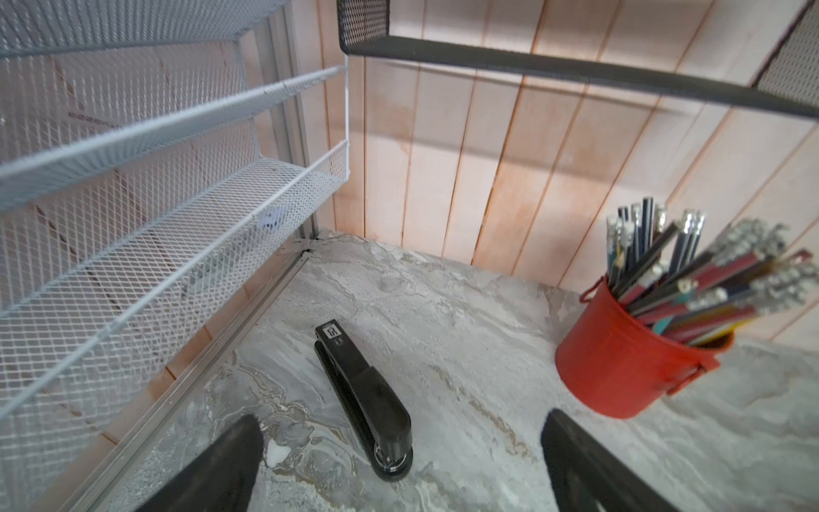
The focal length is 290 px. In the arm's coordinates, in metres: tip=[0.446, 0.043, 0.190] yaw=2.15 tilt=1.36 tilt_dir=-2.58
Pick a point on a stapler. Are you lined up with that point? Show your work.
Stapler: at (364, 395)
Going straight down, the gripper lands: below the picture
Gap right in the picture ≈ -0.022 m
Gap up in the picture ≈ 0.080 m
Picture right, in the arm's axes = (cos(yaw), sin(yaw)) = (cos(2.15), sin(2.15)) = (-0.547, 0.837)
Picture up, in the arm's axes = (-sin(yaw), cos(yaw)) = (-0.837, -0.547)
Move = gap right × picture right + gap up × picture up = -0.022 × (-0.547, 0.837) + 0.080 × (-0.837, -0.547) = (-0.055, -0.062) m
Goal = tip + move = (0.446, 0.043) + (-0.055, -0.062) = (0.391, -0.019) m
Distance to move = √((-0.055)² + (-0.062)²) = 0.083 m
Lined up (within 0.02 m)? 0.083 ≥ 0.02, so no
